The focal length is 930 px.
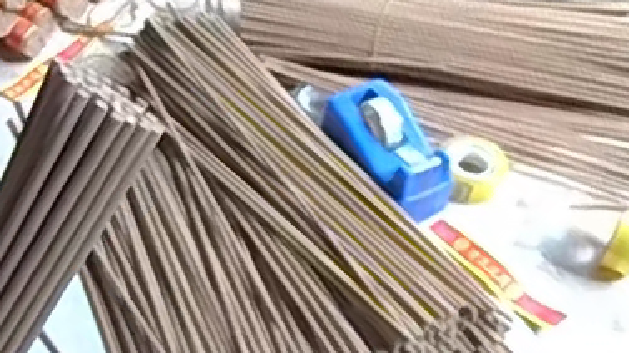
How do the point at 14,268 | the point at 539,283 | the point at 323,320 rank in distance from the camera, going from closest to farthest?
the point at 14,268
the point at 323,320
the point at 539,283

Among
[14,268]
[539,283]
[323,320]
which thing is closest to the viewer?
[14,268]

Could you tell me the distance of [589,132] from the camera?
747 millimetres

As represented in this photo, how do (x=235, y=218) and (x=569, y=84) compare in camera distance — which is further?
(x=569, y=84)

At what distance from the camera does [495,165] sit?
2.294 ft

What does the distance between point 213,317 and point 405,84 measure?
0.269 metres

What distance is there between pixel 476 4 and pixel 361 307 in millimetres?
286

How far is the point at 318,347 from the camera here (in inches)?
22.08

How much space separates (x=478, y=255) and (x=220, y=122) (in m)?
0.199

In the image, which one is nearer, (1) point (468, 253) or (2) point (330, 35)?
(1) point (468, 253)

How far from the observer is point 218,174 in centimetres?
64.0

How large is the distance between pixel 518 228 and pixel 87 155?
487 mm

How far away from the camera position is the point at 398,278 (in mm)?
584

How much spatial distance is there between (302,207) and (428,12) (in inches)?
8.17

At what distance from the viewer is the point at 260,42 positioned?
0.733 meters

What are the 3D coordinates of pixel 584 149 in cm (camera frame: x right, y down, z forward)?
(20.0, -1.9, 73.7)

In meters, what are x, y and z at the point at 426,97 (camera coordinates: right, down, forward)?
(0.086, -0.061, 0.750)

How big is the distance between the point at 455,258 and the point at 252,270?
14.3cm

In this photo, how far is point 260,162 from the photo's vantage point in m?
0.642

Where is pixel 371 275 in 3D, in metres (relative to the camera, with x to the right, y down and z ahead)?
(0.035, 0.062, 0.585)

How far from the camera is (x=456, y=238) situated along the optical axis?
65.9 centimetres

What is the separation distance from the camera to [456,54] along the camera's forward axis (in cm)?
74.6
